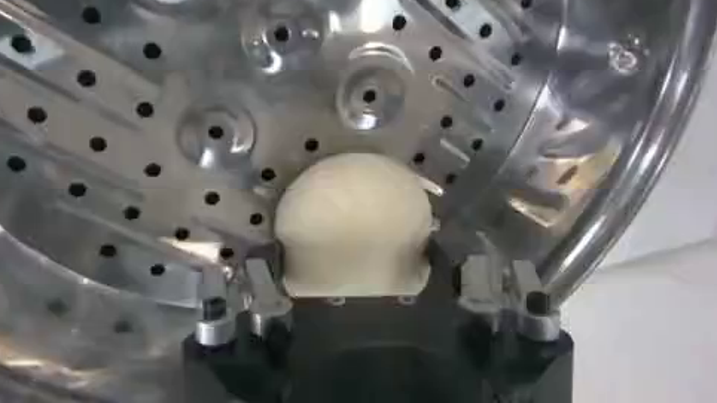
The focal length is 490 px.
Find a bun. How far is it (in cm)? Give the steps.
Location: (353, 223)
Endpoints: (274, 227), (433, 224)
Apparent size = √((433 − 274)² + (227 − 224)²) = 159 px
Real size ≈ 6.7 cm
Depth = focal length × real size ÷ apparent size = 490 × 6.7 ÷ 159 = 20.6 cm
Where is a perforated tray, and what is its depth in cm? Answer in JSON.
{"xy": [200, 79], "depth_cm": 20.0}
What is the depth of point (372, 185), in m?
0.201
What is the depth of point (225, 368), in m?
0.109
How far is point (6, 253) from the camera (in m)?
0.197
